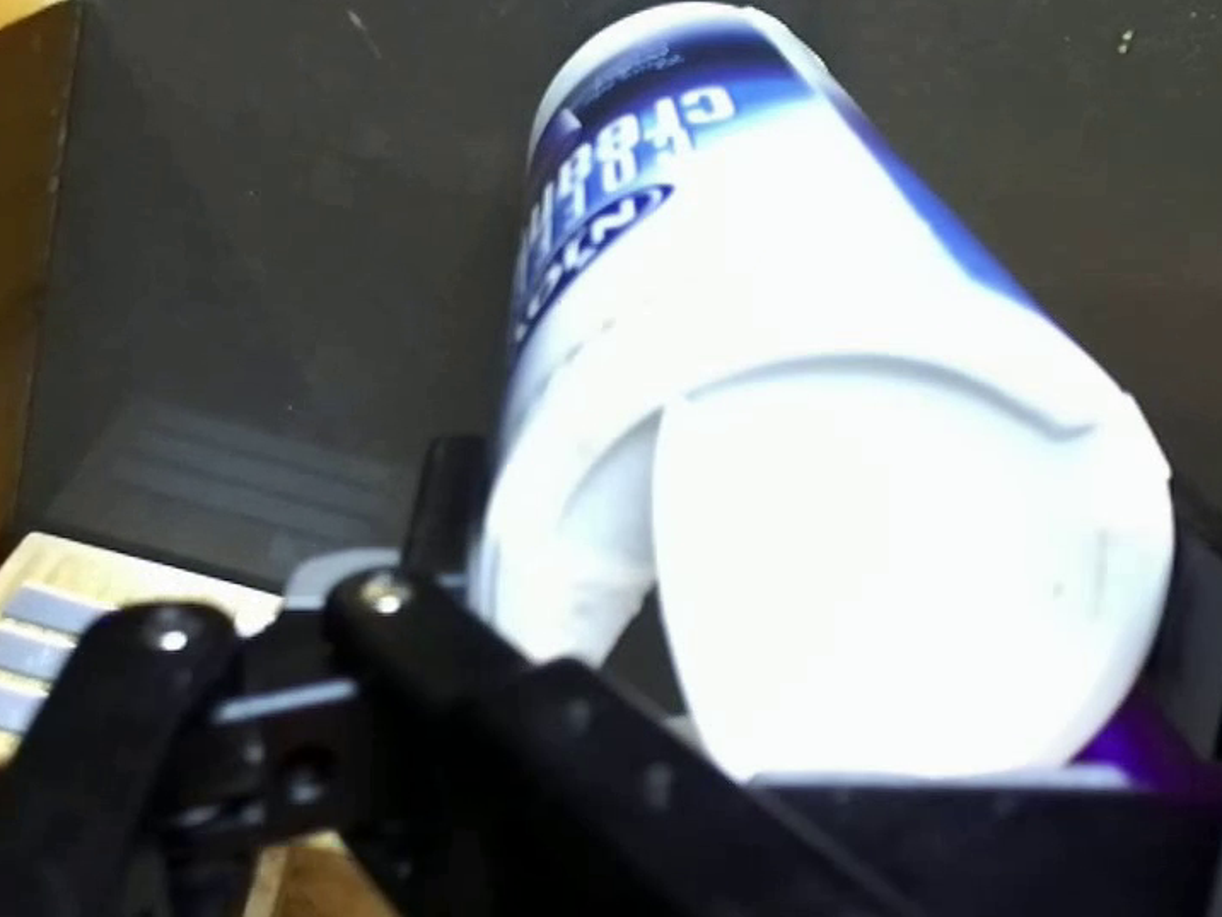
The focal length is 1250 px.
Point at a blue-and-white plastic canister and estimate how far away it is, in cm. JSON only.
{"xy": [823, 443], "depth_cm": 13.1}
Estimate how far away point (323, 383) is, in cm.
35.3
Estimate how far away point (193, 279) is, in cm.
34.2
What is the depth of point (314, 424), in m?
0.359
